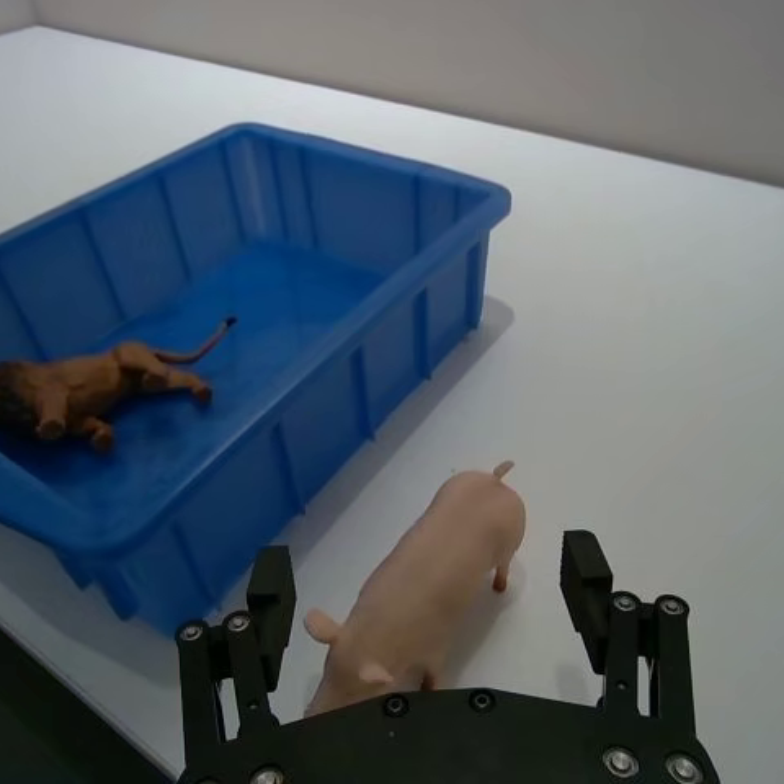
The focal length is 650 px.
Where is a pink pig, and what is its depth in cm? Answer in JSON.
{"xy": [391, 644], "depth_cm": 17.3}
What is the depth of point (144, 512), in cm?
17.1
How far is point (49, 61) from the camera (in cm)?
67.7
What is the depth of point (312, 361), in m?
0.215
